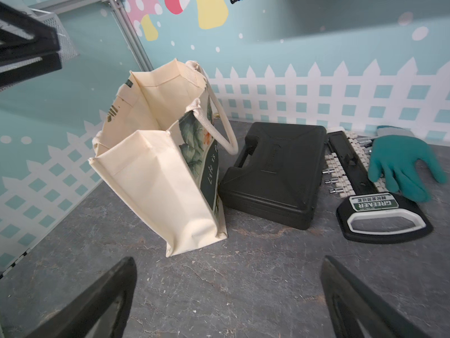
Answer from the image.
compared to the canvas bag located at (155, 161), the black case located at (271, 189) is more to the right in this shot.
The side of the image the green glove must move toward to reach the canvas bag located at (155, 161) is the left.
